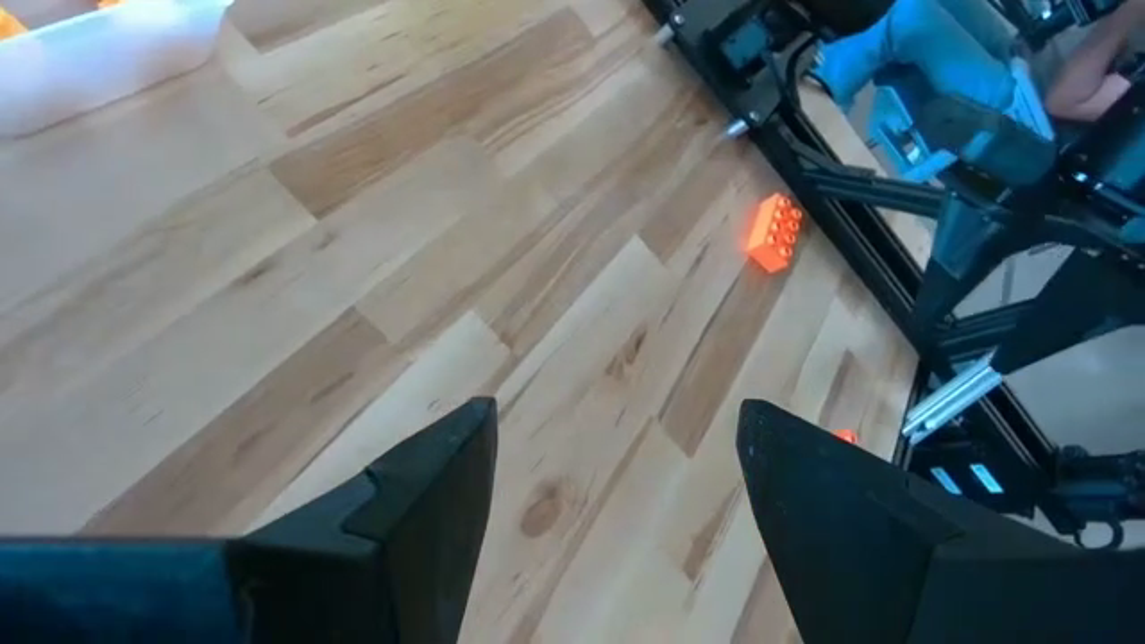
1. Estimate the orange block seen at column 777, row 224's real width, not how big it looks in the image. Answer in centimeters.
~4.0 centimeters.
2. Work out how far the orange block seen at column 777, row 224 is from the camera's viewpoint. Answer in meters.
~0.491 meters.
